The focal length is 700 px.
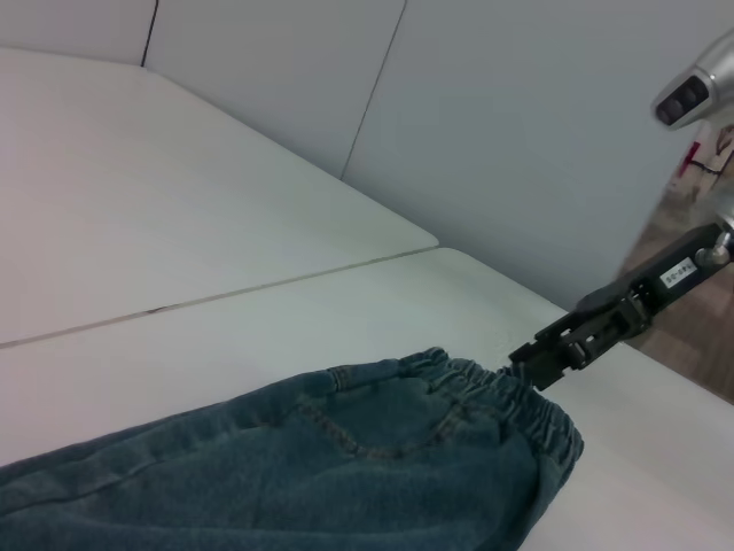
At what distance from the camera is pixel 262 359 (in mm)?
464

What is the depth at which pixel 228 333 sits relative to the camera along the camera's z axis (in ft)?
1.568

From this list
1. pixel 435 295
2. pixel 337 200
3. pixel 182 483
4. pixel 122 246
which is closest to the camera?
pixel 182 483

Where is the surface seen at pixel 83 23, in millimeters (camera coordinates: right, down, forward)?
(-363, -336, 928)

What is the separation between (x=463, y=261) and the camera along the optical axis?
80.4 cm

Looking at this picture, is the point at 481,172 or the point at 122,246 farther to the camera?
the point at 481,172

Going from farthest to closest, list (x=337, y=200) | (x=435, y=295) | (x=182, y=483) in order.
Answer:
(x=337, y=200), (x=435, y=295), (x=182, y=483)

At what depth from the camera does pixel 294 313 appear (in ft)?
1.768

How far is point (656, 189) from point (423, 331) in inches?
14.52

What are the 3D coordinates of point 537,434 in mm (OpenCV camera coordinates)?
(118, 103, 466)

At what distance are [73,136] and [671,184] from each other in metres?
0.640

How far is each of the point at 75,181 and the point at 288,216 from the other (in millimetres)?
210

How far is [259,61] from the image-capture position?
3.200 feet

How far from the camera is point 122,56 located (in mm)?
1004

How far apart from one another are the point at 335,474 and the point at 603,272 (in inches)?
22.16

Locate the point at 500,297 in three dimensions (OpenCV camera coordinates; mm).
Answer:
(149, 20, 738)

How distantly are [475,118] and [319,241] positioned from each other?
0.957 feet

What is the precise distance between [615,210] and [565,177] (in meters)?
0.068

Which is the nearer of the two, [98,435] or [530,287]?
[98,435]

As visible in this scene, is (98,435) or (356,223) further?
(356,223)

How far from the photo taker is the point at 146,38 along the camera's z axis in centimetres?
102.2

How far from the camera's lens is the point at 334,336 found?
53.1 centimetres

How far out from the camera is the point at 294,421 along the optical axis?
388mm
